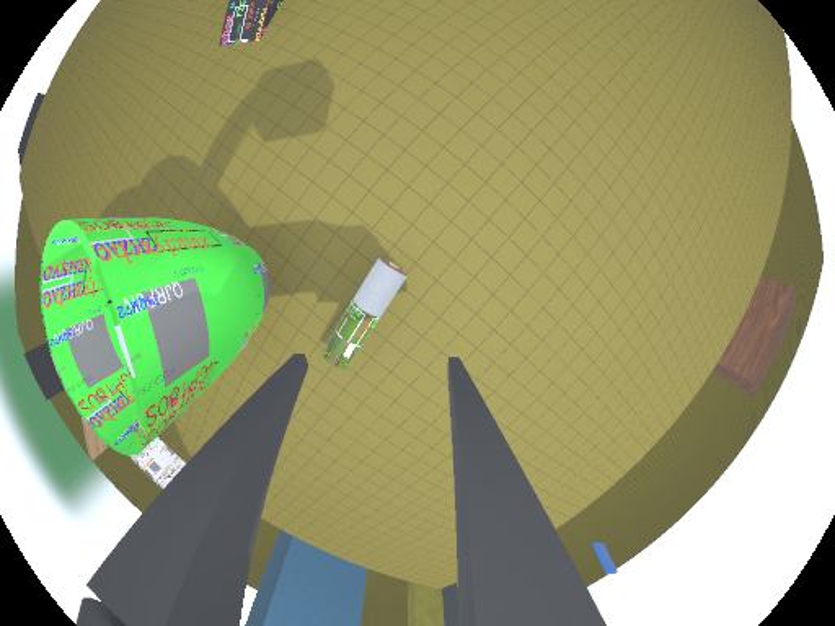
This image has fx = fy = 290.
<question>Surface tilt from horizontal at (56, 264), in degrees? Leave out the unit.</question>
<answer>90</answer>
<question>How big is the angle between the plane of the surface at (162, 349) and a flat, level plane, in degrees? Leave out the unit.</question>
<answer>90</answer>
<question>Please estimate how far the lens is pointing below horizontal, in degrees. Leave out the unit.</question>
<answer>75</answer>
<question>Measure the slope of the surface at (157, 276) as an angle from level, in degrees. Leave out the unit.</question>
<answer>89</answer>
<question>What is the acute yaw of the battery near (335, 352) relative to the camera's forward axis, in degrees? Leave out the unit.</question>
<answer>35</answer>
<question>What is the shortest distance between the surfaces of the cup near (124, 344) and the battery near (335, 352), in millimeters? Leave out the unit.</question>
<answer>42</answer>
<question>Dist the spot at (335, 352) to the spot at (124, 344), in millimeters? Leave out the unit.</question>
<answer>113</answer>
